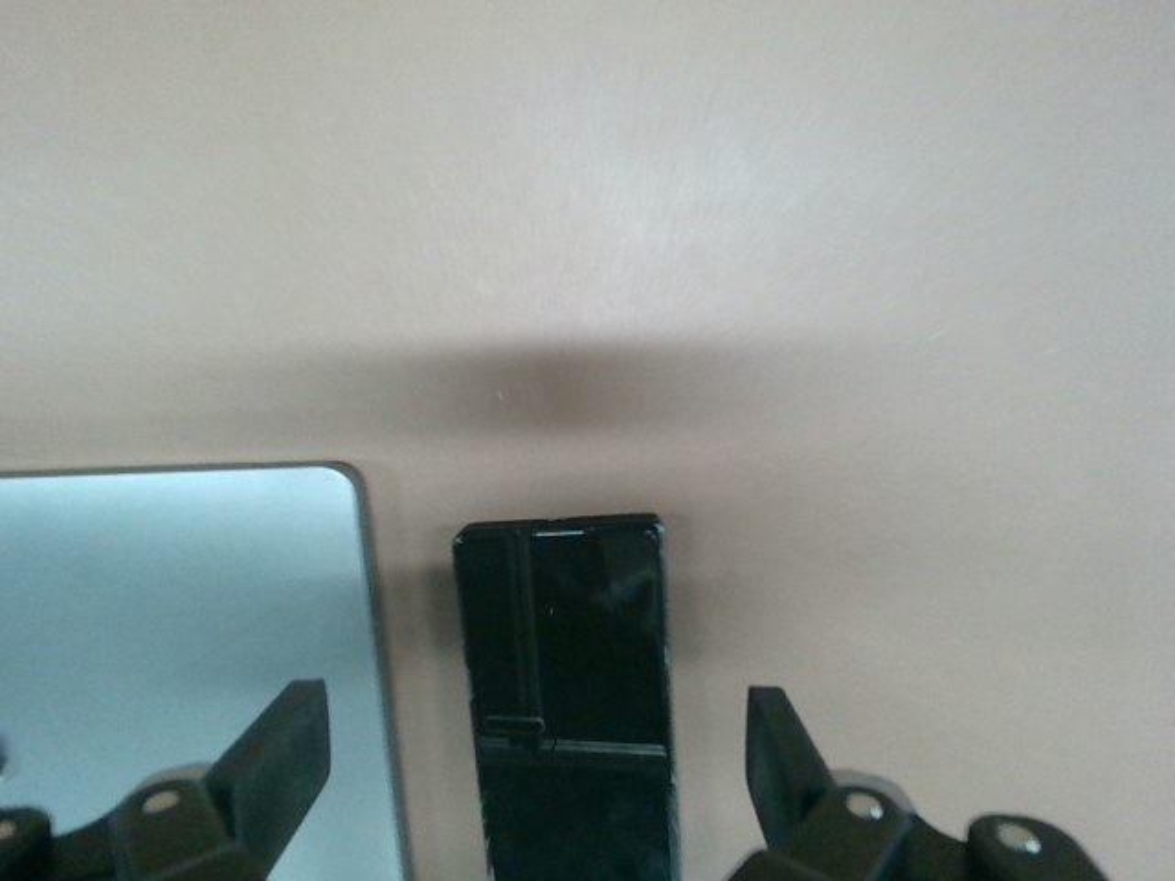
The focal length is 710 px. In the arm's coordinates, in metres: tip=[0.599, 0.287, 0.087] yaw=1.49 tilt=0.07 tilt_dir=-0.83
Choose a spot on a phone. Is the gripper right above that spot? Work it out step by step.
Phone: at (564, 681)
Spot straight below the gripper: (568, 587)
Gap right in the picture: about -0.002 m
Gap up in the picture: about -0.035 m
Picture right, in the arm's axes = (cos(yaw), sin(yaw)) = (cos(1.49), sin(1.49)) = (0.081, 0.997)
Picture up, in the arm's axes = (-sin(yaw), cos(yaw)) = (-0.997, 0.081)
Move = gap right * picture right + gap up * picture up = -0.002 * (0.081, 0.997) + (-0.035) * (-0.997, 0.081) = (0.035, -0.005) m
Target = tip + move = (0.599, 0.287) + (0.035, -0.005) = (0.634, 0.282) m
Distance to move = sqrt(0.035^2 + (-0.005)^2) = 0.035 m
Lined up (within 0.02 m)? 0.035 >= 0.02, so no
